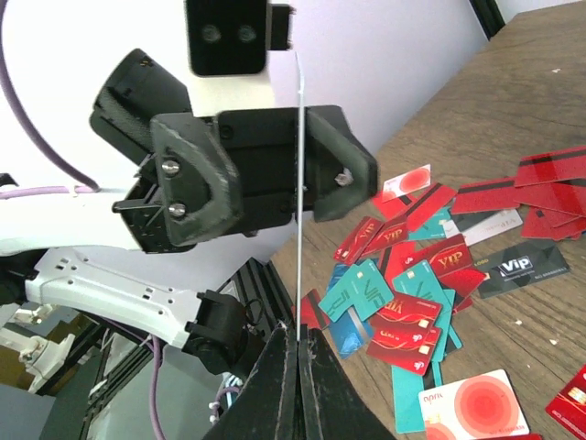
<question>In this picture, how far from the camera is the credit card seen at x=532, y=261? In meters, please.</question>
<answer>0.370 m</answer>
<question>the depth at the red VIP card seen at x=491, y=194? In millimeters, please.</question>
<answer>460 mm</answer>
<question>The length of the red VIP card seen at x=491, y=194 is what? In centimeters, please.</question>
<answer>7.2 cm</answer>
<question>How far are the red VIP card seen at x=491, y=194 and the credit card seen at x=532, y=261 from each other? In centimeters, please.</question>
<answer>11.9 cm</answer>
